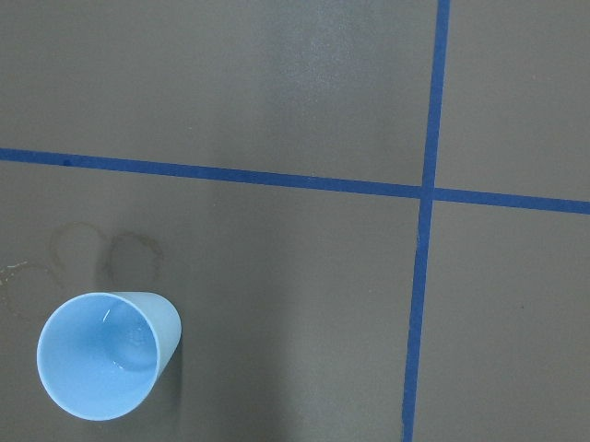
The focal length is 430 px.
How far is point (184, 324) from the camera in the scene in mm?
343

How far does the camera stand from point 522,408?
13.30 inches

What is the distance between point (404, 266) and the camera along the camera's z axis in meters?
0.342

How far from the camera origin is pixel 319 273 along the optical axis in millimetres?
343

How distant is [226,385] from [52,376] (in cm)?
12.7

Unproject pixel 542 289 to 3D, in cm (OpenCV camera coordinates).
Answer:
(19.8, 5.6, 34.0)

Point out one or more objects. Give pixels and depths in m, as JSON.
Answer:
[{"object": "light blue cup", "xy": [101, 364], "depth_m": 0.315}]

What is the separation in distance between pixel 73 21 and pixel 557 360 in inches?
18.95

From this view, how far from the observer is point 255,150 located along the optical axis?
0.346m

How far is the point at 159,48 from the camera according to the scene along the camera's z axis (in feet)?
1.147

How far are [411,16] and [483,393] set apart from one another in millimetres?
311

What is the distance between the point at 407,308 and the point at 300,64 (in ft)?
0.708

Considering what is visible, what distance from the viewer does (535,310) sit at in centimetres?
34.0

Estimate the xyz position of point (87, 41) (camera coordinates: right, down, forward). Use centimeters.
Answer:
(-17.2, -14.7, 35.0)

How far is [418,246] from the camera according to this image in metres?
0.342
